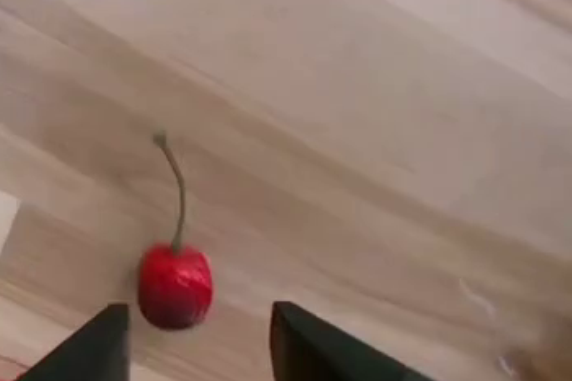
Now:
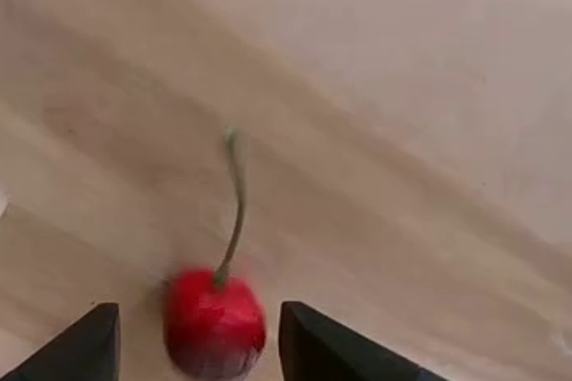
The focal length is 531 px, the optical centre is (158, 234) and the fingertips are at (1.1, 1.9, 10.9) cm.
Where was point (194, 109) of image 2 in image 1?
[146, 123]
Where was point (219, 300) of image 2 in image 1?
[176, 264]
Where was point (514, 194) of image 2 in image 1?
[398, 171]
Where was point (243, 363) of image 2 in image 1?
[197, 314]
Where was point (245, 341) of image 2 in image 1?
[198, 296]
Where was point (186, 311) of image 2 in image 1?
[152, 276]
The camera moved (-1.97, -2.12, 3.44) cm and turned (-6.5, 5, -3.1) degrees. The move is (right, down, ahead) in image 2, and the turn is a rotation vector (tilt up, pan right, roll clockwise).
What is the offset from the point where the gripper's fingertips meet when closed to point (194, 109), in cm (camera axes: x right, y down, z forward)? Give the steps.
Same point in image 1: (146, 123)
Lens distortion: small
Without the rotation = (146, 123) rotated by (6.5, -5, 3.1) degrees = (106, 56)
Parallax in x = 106 - 194 = -88 px
Pixels from centre = 106 - 158 = -52 px
Depth = (focal length * move right - pixels from centre * move ahead) / parallax = (531 * (-1.97) - (-52) * 3.44) / (-88) = (-1046.07 - (-178.88)) / (-88) = -867.19 / (-88) = 9.9 cm
Right of the camera = (x - centre x) * depth / focal length = (194 - 158) * 9.9 / 531 = 0.7 cm
Down from the camera = (y - centre y) * depth / focal length = (109 - 234) * 9.9 / 531 = -2.3 cm
From the fingertips = (right, down, depth) - fingertips = (0.7, -2.3, 9.9) - (1.1, 1.9, 10.9) = (-0.4, -4.2, -1.0) cm
Between the fingers? no
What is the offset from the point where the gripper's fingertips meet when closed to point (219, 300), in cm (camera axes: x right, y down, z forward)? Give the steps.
Same point in image 1: (176, 264)
Lens distortion: small
Without the rotation = (176, 264) rotated by (6.5, -5, 3.1) degrees = (130, 203)
Parallax in y = 203 - 300 = -97 px
Pixels from centre = 203 - 234 = -31 px
Depth = (focal length * move down - pixels from centre * move ahead) / parallax = (531 * (-2.12) - (-31) * 3.44) / (-97) = (-1125.72 - (-106.64)) / (-97) = -1019.08 / (-97) = 10.5 cm
Right of the camera = (x - centre x) * depth / focal length = (219 - 158) * 10.5 / 531 = 1.2 cm
Down from the camera = (y - centre y) * depth / focal length = (300 - 234) * 10.5 / 531 = 1.3 cm
From the fingertips = (right, down, depth) - fingertips = (1.2, 1.3, 10.5) - (1.1, 1.9, 10.9) = (0.1, -0.6, -0.4) cm
Between the fingers? yes
